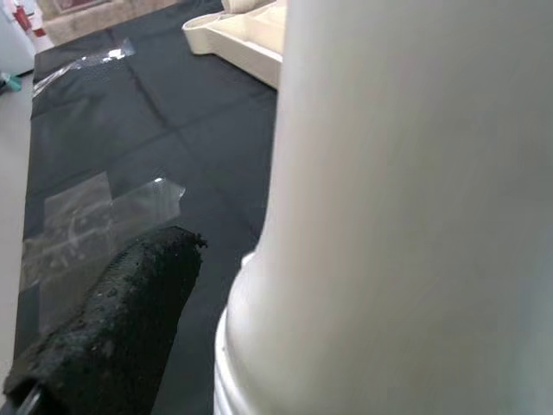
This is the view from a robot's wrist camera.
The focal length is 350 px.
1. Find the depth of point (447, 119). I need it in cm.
6.9 cm
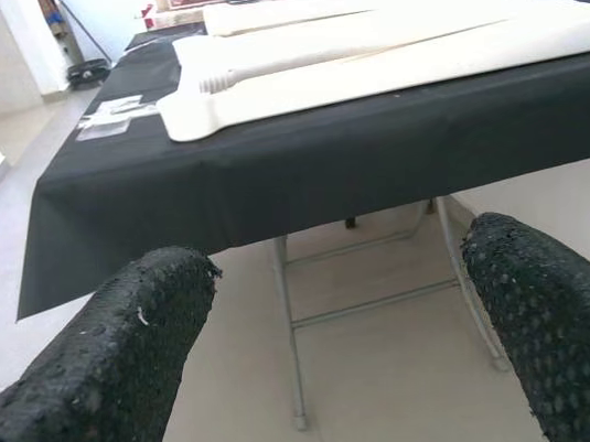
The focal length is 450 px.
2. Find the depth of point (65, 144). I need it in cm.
46.3 cm
